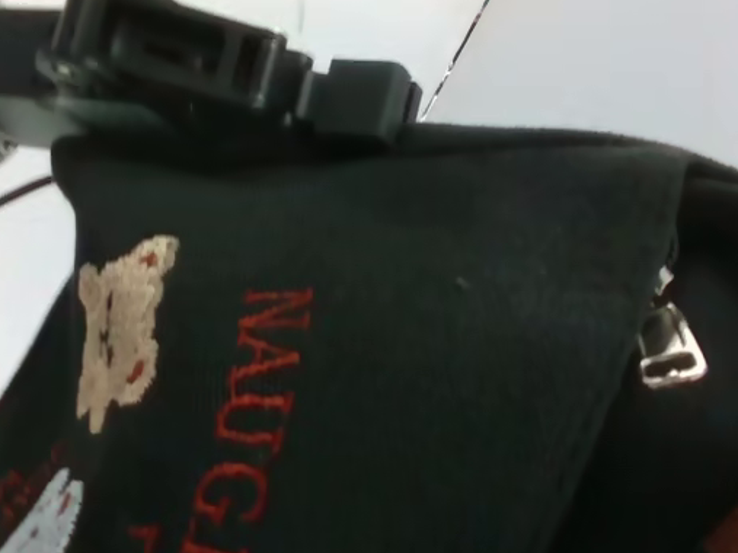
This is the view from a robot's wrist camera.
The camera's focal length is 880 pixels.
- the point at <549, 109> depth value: 749mm.
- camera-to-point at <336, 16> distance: 778mm.
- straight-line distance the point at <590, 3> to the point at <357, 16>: 198mm.
